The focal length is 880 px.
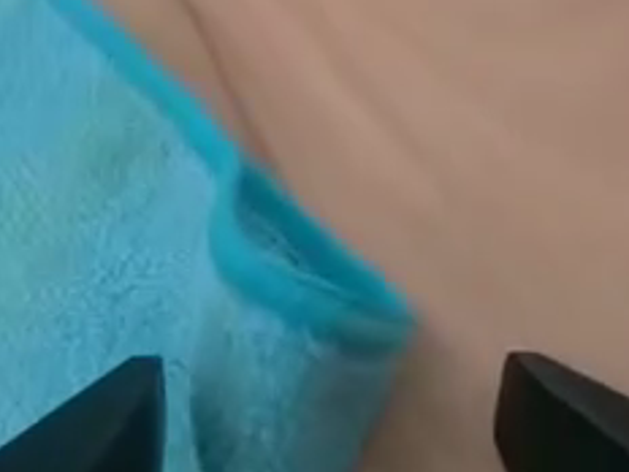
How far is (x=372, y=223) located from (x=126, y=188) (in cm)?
4.3

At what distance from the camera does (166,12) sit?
0.459ft

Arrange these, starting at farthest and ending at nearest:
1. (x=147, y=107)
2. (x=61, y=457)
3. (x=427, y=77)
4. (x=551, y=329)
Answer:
(x=147, y=107)
(x=427, y=77)
(x=551, y=329)
(x=61, y=457)

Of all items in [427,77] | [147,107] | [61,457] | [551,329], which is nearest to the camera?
[61,457]

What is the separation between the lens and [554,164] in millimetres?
105

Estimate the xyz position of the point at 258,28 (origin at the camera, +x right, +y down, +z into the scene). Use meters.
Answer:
(-0.009, -0.031, 0.132)

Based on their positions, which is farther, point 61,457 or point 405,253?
point 405,253

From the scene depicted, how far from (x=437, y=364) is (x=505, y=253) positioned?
15 millimetres

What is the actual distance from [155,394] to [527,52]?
0.204 feet

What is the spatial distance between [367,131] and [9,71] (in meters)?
0.068

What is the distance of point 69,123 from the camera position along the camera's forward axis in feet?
0.473

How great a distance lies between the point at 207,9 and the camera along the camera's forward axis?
13.7 cm

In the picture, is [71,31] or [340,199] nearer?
[340,199]

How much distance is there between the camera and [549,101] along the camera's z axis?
0.357 feet

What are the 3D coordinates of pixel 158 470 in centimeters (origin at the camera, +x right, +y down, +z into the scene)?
(-1.8, 2.7, 9.8)

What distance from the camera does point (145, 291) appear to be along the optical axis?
126 mm

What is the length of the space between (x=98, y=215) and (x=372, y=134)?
0.151ft

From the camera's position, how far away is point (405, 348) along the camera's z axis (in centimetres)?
10.7

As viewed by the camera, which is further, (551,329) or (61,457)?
(551,329)

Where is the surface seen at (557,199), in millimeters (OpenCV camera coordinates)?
(28, -4, 103)

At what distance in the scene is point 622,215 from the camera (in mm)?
99

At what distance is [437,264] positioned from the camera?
10.6 centimetres
